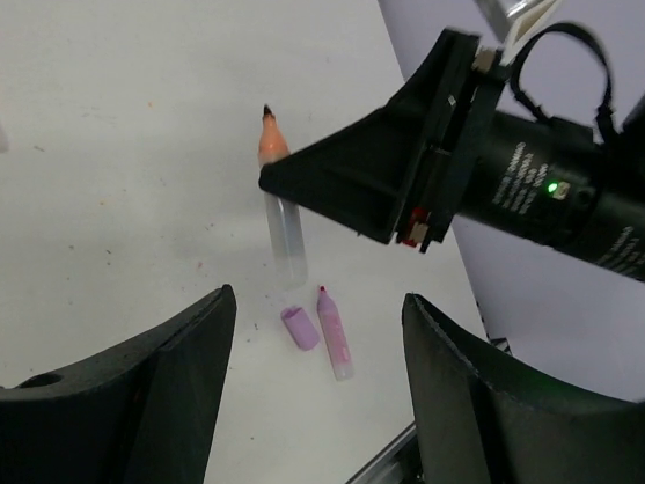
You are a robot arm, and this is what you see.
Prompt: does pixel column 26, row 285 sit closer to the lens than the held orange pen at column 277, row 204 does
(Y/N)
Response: N

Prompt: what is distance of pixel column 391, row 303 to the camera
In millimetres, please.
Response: 594 mm

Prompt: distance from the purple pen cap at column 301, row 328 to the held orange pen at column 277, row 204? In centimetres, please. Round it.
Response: 22 cm

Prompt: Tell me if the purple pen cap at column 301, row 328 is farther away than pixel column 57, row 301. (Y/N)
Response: Y

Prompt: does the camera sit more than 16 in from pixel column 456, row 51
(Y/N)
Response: N

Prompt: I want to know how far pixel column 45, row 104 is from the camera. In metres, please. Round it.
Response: 0.34 m

